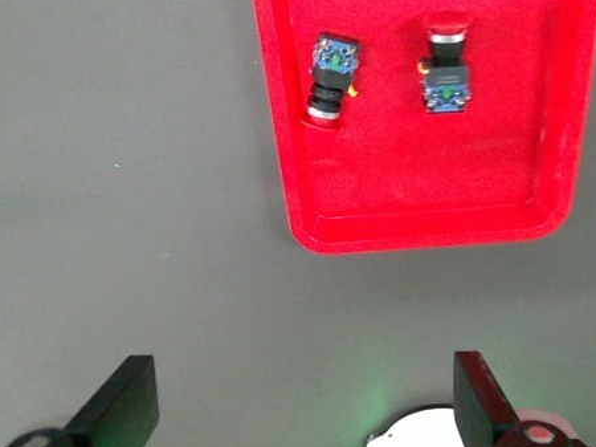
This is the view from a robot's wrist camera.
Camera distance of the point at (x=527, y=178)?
0.476 m
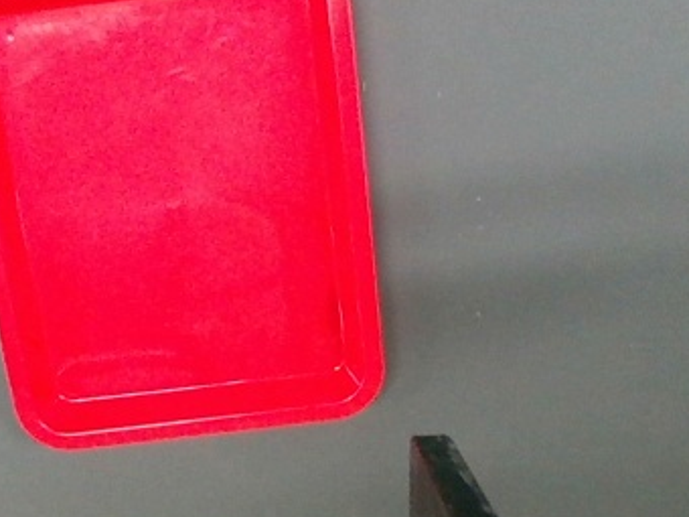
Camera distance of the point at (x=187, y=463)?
0.606 m
